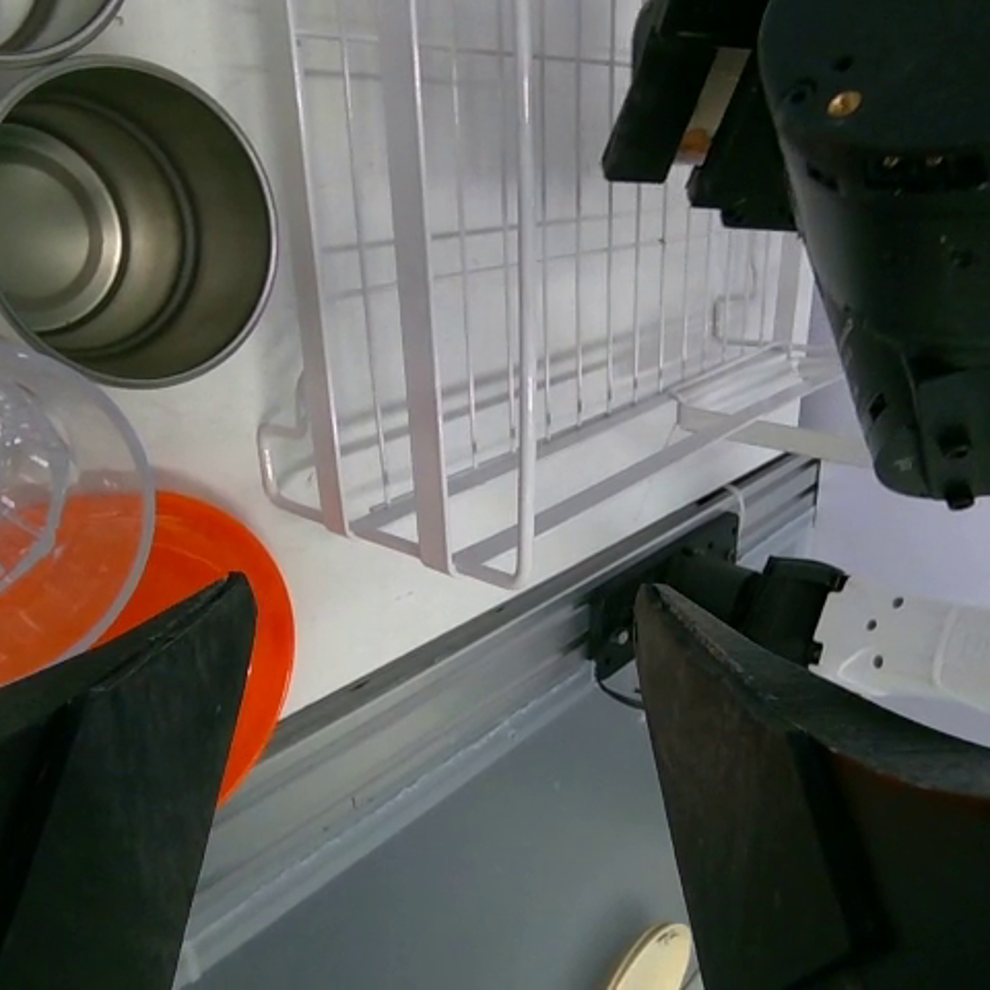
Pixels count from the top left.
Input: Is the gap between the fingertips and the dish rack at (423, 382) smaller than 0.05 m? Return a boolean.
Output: False
